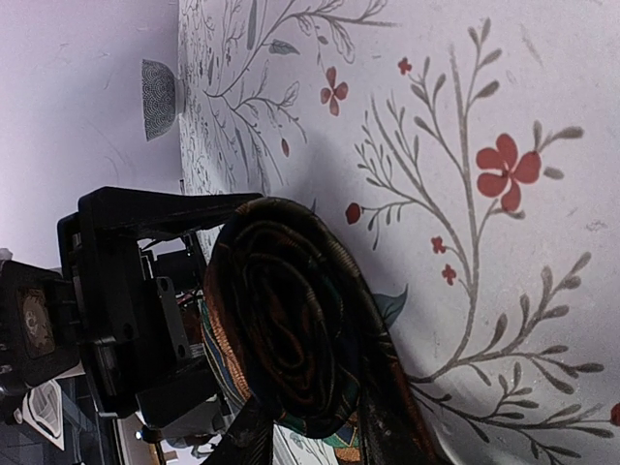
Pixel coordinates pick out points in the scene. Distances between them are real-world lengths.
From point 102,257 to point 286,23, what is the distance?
12.3 cm

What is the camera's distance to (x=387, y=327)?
0.088 metres

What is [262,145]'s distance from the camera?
0.502 feet

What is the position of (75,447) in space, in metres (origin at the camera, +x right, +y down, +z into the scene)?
(-3.329, 3.054, 3.119)

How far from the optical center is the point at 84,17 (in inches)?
14.85

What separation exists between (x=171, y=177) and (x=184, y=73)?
10.72 inches

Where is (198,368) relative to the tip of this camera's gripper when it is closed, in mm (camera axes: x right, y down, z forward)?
(-56, 14, 49)

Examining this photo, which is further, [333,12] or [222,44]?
[222,44]

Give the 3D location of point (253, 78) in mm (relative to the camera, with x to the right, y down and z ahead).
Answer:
(-28, -74, 148)

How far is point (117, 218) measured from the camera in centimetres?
12.9

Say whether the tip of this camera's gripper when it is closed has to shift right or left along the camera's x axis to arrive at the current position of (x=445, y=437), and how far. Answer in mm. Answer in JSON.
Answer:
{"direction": "right", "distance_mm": 34}

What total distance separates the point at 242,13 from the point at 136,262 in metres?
0.147

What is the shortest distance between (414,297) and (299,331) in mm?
37

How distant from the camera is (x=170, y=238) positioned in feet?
0.581

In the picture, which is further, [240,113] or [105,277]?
[240,113]

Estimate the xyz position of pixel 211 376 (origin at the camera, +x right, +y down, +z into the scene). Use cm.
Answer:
(-4.6, 6.7, 13.7)

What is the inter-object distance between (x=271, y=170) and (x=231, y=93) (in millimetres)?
77

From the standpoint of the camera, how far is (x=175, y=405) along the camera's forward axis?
0.124m

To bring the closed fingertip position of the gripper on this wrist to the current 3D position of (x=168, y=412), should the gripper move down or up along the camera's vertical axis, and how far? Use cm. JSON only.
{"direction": "down", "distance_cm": 2.8}

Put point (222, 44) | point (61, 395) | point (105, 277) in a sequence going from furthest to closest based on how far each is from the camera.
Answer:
point (61, 395) → point (222, 44) → point (105, 277)

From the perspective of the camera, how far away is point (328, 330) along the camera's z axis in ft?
0.299

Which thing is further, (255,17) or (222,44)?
(222,44)

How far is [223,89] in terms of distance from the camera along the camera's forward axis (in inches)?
8.06

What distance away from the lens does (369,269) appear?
91mm

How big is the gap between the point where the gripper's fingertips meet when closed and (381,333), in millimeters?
30

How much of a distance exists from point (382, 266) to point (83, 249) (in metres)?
0.127

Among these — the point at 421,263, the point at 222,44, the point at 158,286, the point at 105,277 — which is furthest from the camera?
the point at 222,44
